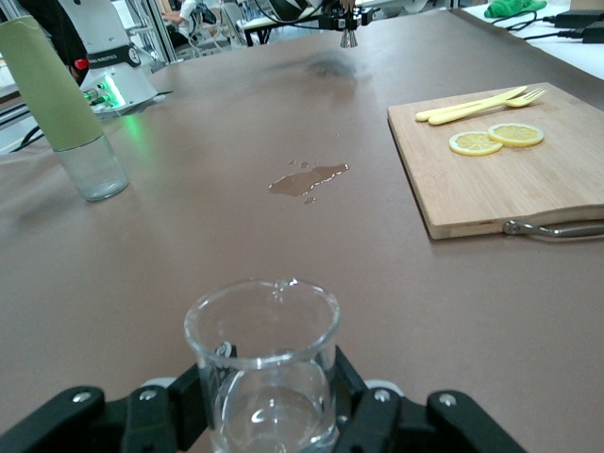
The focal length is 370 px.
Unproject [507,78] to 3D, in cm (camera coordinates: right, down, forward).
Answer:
(35.5, -26.2, 63.4)

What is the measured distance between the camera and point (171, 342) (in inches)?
11.34

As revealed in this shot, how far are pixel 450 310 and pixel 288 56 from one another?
3.745 ft

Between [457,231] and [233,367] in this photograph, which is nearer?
[233,367]

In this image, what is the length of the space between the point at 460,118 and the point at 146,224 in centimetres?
43.1

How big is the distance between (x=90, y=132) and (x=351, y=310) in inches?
17.45

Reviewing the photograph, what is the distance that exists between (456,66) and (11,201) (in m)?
0.866

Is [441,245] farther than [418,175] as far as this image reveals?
No

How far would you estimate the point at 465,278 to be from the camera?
0.931ft

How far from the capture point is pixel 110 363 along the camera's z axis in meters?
0.282

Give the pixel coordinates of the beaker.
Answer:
(262, 368)

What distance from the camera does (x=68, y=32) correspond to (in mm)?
896

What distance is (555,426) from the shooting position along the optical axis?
0.624 feet

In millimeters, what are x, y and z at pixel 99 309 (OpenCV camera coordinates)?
(-191, 75, 337)

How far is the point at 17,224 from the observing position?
525 millimetres

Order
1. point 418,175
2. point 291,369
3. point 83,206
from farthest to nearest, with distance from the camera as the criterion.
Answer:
point 83,206
point 418,175
point 291,369

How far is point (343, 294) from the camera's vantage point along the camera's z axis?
0.295 meters

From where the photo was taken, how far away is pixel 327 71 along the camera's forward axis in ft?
3.038
